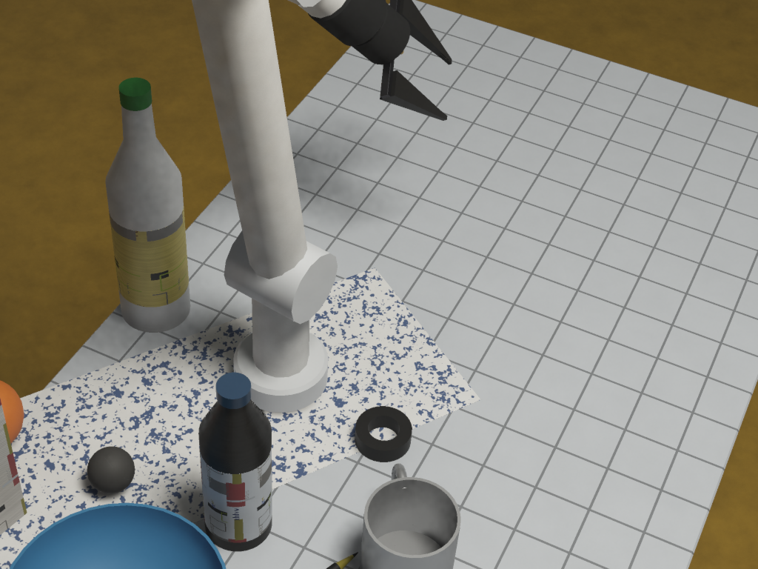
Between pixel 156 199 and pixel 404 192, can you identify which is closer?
pixel 156 199

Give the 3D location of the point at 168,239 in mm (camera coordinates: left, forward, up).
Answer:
(216, 1334, 46)

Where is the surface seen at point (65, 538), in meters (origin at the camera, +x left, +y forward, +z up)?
(0.285, 1.187, -0.231)

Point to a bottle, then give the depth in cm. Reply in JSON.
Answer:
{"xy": [236, 467], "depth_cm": 113.7}

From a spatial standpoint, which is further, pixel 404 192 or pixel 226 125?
pixel 404 192

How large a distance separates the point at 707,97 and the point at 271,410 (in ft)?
2.648

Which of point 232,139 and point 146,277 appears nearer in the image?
point 232,139

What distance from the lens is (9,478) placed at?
1.195 meters

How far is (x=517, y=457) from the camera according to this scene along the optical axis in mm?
1326

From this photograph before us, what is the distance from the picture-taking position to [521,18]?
10.000 ft

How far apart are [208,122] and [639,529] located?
1.666 metres

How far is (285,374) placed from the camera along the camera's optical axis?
1.336 m

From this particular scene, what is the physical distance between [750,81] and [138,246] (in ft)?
6.451

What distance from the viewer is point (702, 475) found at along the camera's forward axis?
1.323 metres

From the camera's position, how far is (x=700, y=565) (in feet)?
6.591

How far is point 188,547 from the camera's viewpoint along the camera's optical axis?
3.915ft

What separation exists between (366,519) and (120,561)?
0.772ft

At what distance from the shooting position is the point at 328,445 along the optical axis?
1324 mm
